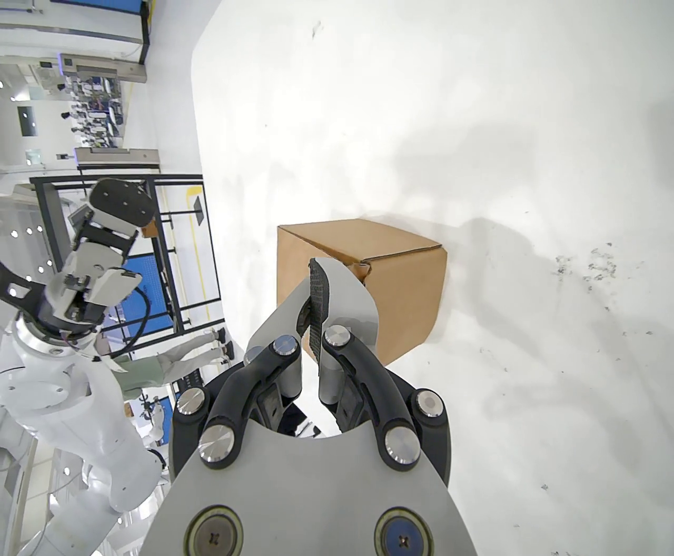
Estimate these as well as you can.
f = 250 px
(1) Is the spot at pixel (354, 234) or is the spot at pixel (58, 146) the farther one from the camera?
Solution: The spot at pixel (58, 146), I'd say.
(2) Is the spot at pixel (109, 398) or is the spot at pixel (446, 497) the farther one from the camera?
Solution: The spot at pixel (109, 398), I'd say.
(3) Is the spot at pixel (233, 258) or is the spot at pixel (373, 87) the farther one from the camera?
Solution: The spot at pixel (233, 258), I'd say.
